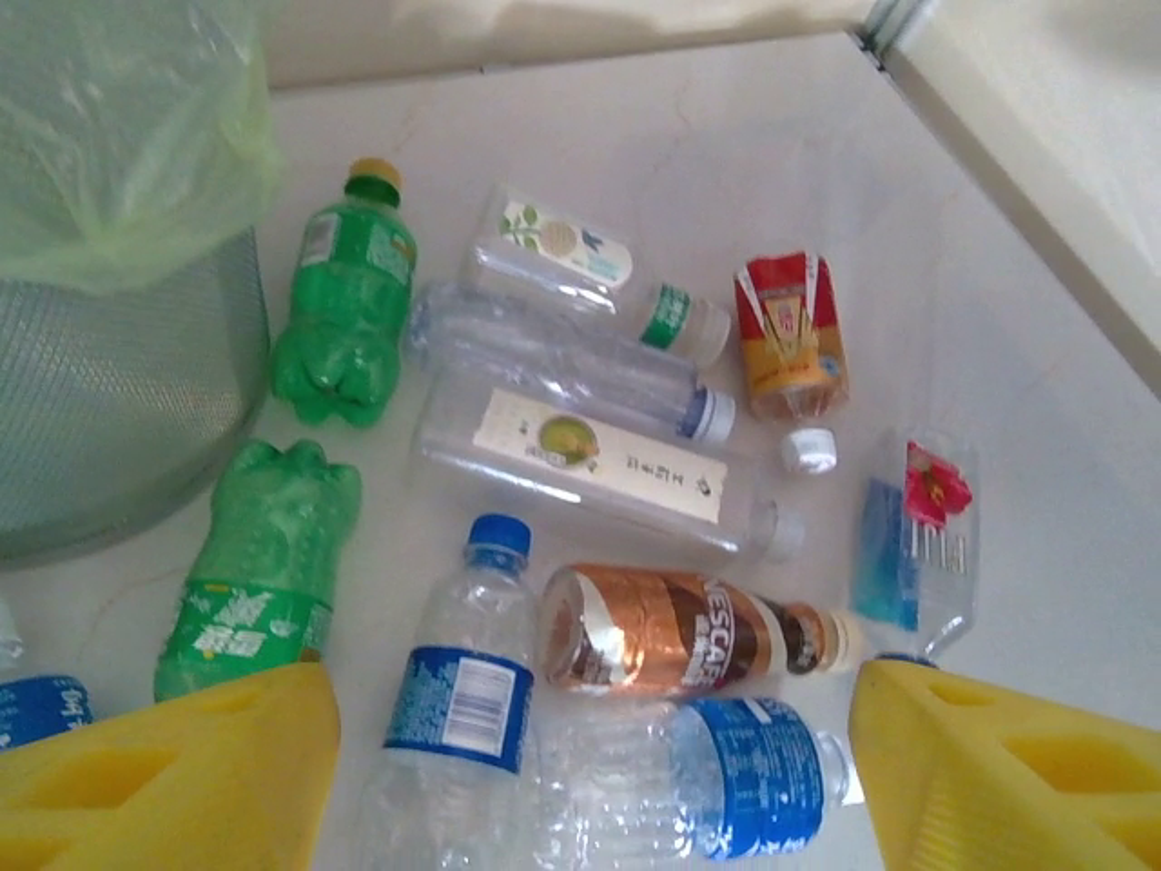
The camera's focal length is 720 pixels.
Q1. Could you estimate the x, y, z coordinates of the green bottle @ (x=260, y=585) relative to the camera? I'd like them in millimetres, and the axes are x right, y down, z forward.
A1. (-126, 59, 278)

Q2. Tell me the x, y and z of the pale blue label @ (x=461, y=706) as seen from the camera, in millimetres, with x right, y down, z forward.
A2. (-47, 107, 279)

